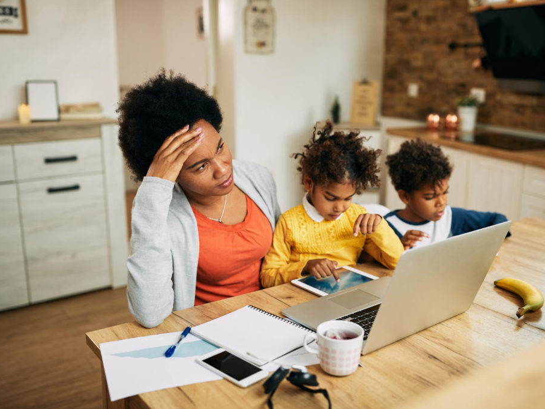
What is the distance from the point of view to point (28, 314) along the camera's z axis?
299 centimetres

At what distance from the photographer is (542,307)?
4.12 feet

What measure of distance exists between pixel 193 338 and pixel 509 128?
336cm

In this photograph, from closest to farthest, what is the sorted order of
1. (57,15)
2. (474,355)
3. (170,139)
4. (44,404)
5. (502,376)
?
(502,376)
(474,355)
(170,139)
(44,404)
(57,15)

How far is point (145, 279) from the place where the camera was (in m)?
1.26

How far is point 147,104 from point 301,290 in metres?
0.65

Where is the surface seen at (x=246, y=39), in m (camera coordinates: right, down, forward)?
(-0.21, -1.33, 4.13)

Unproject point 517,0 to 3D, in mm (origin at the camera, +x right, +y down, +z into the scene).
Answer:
(1523, -1264, 3131)

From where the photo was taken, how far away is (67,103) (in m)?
3.25

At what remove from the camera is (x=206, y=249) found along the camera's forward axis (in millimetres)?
1462

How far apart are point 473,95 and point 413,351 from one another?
3.35 m

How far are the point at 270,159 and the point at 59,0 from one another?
2.04 m

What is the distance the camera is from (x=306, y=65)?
4470 mm

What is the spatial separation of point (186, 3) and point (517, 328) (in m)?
5.86

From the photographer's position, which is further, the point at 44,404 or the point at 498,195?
the point at 498,195

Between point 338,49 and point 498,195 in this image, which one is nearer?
point 498,195

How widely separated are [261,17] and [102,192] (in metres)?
1.98

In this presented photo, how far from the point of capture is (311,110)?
4582mm

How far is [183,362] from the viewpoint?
40.2 inches

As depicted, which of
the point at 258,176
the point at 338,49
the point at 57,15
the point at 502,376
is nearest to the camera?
the point at 502,376

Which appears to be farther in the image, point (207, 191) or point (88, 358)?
point (88, 358)

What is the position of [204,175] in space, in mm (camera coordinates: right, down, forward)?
(-186, -79, 1398)

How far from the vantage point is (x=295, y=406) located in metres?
0.87
